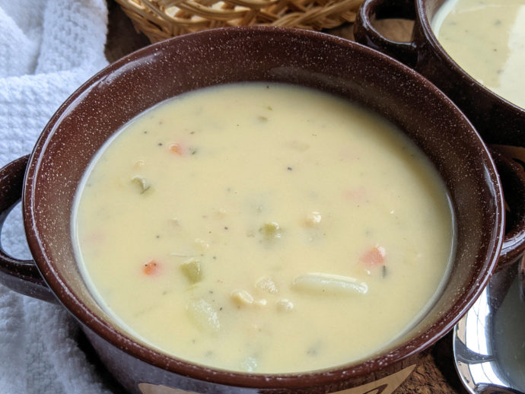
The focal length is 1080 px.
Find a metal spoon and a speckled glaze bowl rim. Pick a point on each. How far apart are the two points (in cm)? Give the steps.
Metal spoon: pixel (511, 361), depth ≈ 35.4 cm
Speckled glaze bowl rim: pixel (233, 376), depth ≈ 28.2 cm
Difference in the image plane ≈ 8.7 cm
Depth difference = 35.4 − 28.2 = 7.2 cm
Total distance = √(difference in the image plane² + depth difference²) = √(8.7² + 7.2²) = 11.3 cm
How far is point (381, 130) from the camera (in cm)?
38.0
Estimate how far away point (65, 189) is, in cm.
34.3
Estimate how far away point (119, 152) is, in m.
0.36
